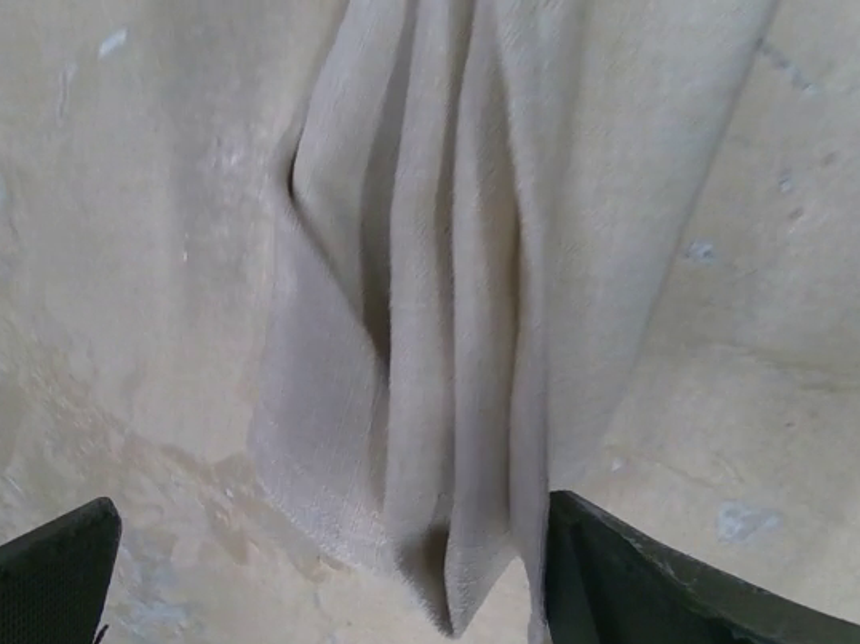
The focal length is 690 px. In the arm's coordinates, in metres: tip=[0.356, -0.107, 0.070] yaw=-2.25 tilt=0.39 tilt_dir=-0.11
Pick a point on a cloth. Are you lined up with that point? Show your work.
Cloth: at (443, 147)
Where the gripper would land: (359, 449)
Offset right in the picture ≈ 0.014 m
Offset up in the picture ≈ 0.068 m
Picture right, in the arm's axes = (cos(yaw), sin(yaw)) = (cos(-2.25), sin(-2.25)) = (-0.628, -0.778)
Picture up, in the arm's axes = (-sin(yaw), cos(yaw)) = (0.778, -0.628)
Move = offset right × picture right + offset up × picture up = 0.014 × (-0.628, -0.778) + 0.068 × (0.778, -0.628) = (0.044, -0.054) m
Target = tip + move = (0.356, -0.107) + (0.044, -0.054) = (0.400, -0.161) m
Distance to move = √(0.044² + (-0.054)²) = 0.070 m
Lined up (within 0.02 m)? 0.070 ≥ 0.02, so no
